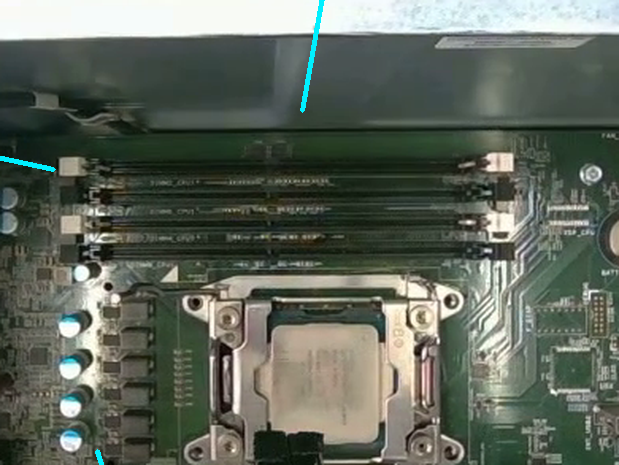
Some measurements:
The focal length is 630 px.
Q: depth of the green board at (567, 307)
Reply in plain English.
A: The depth is 0.243 meters.
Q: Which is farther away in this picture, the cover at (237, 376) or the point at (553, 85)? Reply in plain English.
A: The cover at (237, 376) is farther.
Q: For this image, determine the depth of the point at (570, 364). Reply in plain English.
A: Maybe 0.243 meters.
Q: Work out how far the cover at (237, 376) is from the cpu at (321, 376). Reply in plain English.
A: Roughly 0.030 meters in a straight line.
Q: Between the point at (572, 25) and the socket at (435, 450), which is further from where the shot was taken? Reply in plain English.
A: The socket at (435, 450), it's more distant.
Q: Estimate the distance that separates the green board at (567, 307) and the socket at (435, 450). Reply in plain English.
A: About 0.072 meters, straight-line.
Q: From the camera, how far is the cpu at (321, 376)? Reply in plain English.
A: The depth is 0.227 meters.
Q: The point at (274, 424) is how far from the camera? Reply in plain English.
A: Its depth is about 0.226 meters.
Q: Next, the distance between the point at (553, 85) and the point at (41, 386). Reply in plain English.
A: It comes to 0.197 meters.
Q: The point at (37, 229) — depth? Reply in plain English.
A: Around 0.224 meters.
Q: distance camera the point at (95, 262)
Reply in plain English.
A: It's about 0.223 meters away.
